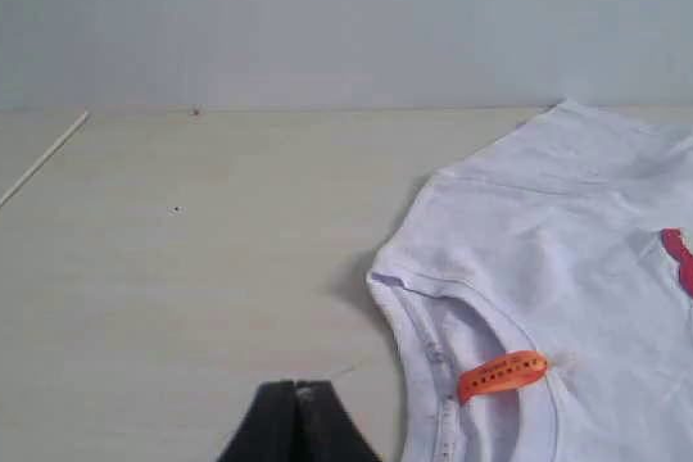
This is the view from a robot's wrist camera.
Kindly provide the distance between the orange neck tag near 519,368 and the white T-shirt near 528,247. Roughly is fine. 14cm
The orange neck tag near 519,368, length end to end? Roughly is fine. 5cm
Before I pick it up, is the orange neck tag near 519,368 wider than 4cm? no
